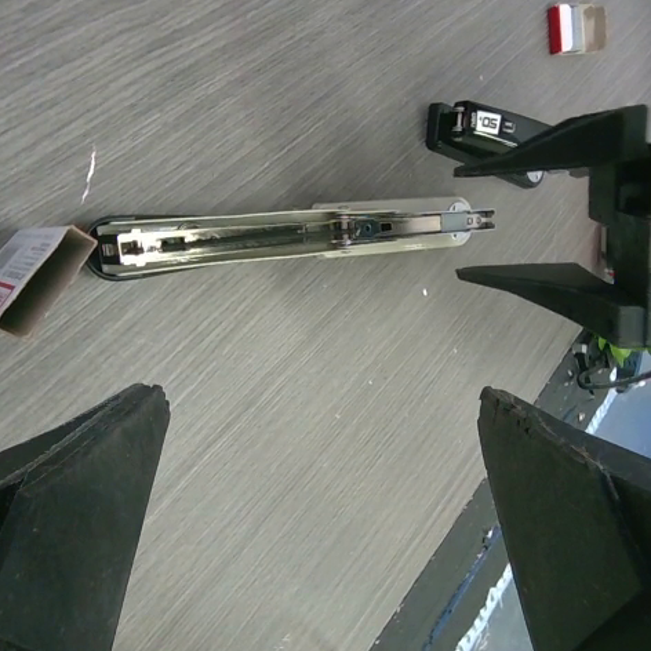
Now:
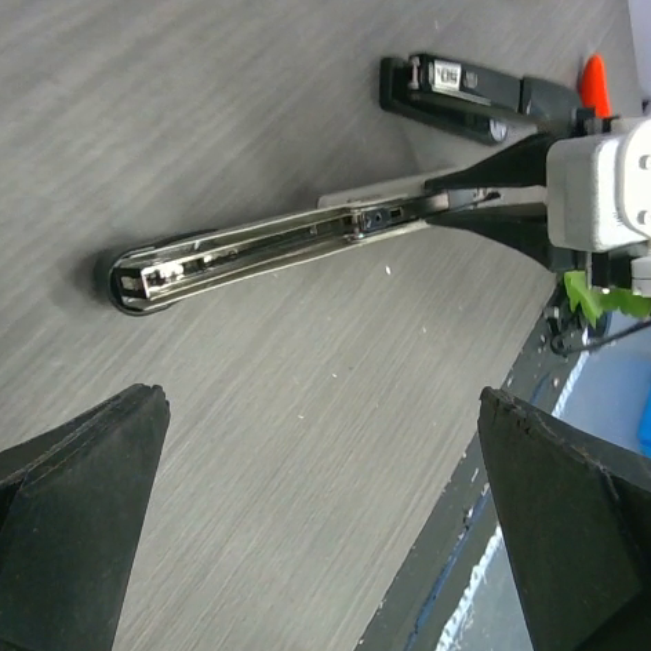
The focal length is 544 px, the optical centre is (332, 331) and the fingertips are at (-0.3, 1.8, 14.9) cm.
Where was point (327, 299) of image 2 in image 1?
[368, 313]
